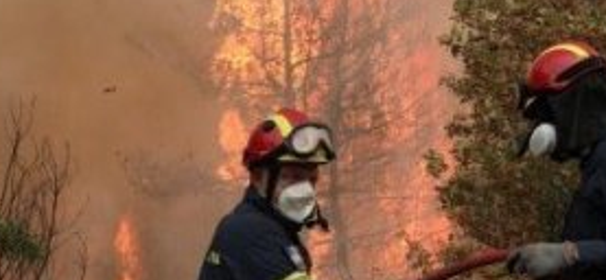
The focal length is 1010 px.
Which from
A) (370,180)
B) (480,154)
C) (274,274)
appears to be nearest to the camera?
(274,274)

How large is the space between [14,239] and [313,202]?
387 cm

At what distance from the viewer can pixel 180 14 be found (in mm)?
32320

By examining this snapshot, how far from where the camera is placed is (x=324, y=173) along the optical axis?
89.2 ft

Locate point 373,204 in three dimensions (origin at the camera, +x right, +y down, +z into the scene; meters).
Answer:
(1.96, 1.80, 27.99)

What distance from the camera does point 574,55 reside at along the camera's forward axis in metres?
3.52

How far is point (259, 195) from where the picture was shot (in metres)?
3.92

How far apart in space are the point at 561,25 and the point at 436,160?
3.80 ft

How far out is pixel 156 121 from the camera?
31.9 m

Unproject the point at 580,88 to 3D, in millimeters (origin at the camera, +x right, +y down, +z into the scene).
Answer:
(982, -182, 3508)

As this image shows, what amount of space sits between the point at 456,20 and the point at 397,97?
22.4 m

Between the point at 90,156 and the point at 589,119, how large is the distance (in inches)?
1110

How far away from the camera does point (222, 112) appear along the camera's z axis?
3093 centimetres

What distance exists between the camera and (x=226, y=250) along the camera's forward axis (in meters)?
3.70

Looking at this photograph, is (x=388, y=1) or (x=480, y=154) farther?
(x=388, y=1)

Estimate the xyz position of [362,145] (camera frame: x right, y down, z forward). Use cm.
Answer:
(165, 16, 2798)

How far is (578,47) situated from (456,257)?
2832mm

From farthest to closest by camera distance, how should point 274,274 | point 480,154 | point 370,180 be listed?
point 370,180 → point 480,154 → point 274,274

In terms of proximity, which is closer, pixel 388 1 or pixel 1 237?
pixel 1 237

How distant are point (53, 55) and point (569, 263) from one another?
29.3m

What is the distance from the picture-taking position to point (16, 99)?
29755mm

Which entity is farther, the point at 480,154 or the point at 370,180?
the point at 370,180

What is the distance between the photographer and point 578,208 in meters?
3.49
